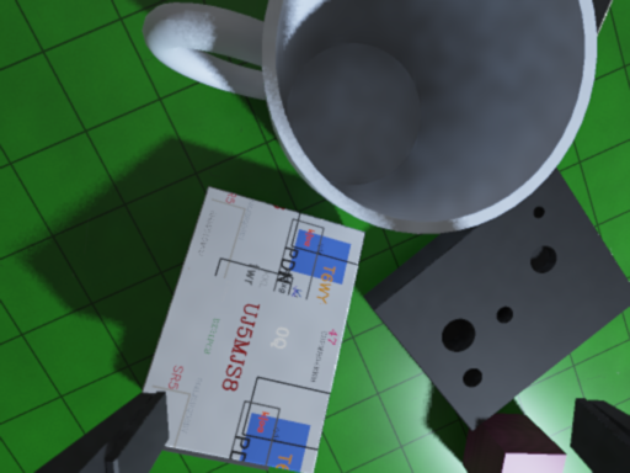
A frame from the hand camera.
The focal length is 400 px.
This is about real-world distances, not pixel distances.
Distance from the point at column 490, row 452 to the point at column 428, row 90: 16.9 centimeters
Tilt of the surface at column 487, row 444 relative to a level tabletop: 90 deg
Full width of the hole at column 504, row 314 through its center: 0.8 centimeters
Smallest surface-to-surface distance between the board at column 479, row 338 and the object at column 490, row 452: 0.8 centimeters
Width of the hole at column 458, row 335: 1.6 centimeters
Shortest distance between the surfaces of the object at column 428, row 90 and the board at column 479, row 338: 3.4 centimeters
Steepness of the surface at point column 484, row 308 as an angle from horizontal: 0 deg
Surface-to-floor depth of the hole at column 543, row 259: 0.5 centimeters
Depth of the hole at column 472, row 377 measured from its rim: 0.6 centimeters
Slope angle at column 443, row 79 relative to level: 85 deg
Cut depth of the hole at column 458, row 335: 1.2 centimeters
